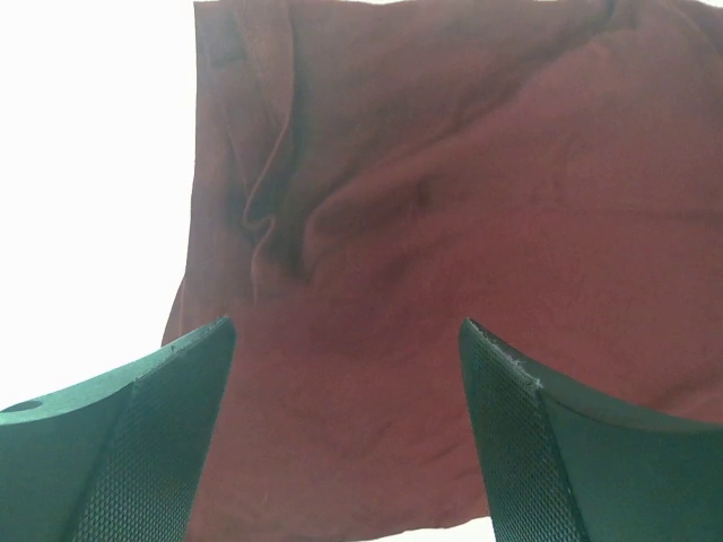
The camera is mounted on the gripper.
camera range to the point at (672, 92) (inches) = 9.8
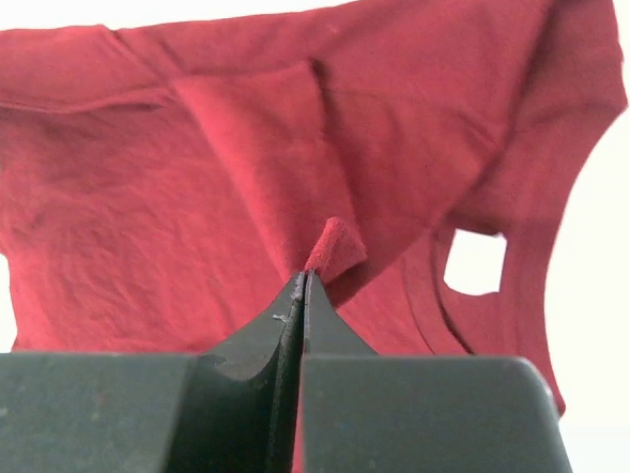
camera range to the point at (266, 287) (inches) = 12.3
